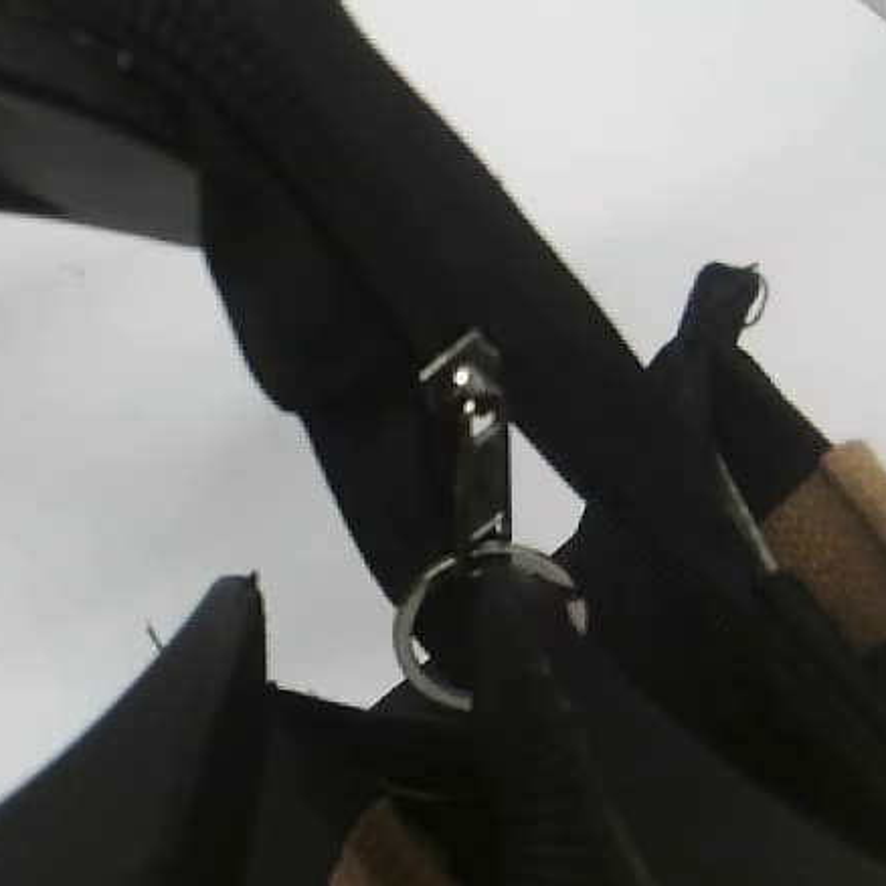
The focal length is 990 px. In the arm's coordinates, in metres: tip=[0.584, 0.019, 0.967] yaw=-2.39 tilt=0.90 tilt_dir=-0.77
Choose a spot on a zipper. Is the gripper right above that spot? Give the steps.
Zipper: pixel (482, 456)
Spot straight below the gripper: (408, 838)
Offset right in the image ≈ 0.014 m
Offset up in the image ≈ 0.015 m
Image right, in the arm's axes = (cos(yaw), sin(yaw)) = (cos(-2.39), sin(-2.39)) = (-0.731, -0.683)
Image up, in the arm's axes = (-sin(yaw), cos(yaw)) = (0.683, -0.731)
Move = offset right × image right + offset up × image up = 0.014 × (-0.731, -0.683) + 0.015 × (0.683, -0.731) = (0.000, -0.021) m
Goal = tip + move = (0.584, 0.019) + (0.000, -0.021) = (0.584, -0.002) m
Length of the move = √(0.000² + (-0.021)²) = 0.021 m
Lined up (within 0.02 m)? 0.021 ≥ 0.02, so no
